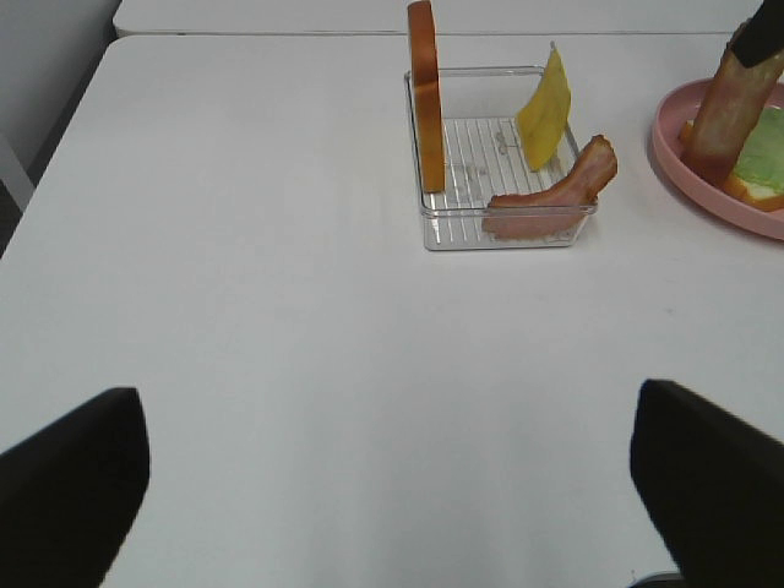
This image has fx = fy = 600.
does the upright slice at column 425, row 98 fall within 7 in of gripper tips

No

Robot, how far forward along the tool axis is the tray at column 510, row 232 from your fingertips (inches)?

13.7 in

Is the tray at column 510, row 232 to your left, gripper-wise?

No

